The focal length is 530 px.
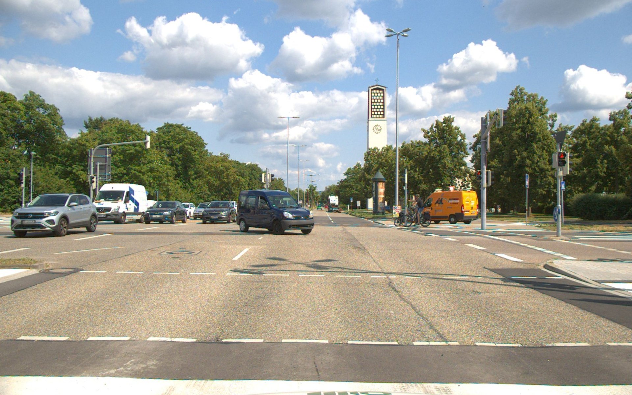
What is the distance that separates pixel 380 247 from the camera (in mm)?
15863

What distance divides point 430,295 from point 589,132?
190 feet

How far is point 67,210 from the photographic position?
66.7 feet

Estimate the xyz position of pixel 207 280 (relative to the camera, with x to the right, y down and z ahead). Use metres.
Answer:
(-2.00, 1.45, 9.33)

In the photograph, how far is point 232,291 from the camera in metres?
8.44

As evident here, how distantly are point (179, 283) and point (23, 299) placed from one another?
2333mm

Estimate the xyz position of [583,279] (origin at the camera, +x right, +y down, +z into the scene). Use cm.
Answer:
(495, 154, 1004)

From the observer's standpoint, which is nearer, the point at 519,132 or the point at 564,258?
the point at 564,258

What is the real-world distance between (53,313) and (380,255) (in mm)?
8573

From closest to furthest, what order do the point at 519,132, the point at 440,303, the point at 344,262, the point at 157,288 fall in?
the point at 440,303, the point at 157,288, the point at 344,262, the point at 519,132

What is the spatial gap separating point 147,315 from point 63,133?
61.3 meters

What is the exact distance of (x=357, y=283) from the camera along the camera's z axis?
9297mm

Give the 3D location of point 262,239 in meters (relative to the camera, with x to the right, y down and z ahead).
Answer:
(-2.03, 1.49, 18.51)

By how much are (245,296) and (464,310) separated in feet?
10.6

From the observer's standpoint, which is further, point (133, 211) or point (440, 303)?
point (133, 211)

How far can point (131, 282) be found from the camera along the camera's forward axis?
9067mm

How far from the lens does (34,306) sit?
7154 mm

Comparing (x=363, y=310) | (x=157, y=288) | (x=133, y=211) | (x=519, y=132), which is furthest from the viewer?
(x=519, y=132)

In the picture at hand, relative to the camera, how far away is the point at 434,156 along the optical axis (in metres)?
52.9

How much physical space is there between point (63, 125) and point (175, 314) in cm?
6045

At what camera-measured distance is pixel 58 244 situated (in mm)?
16725

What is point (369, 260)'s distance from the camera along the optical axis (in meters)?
12.8

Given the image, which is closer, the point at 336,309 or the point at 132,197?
the point at 336,309
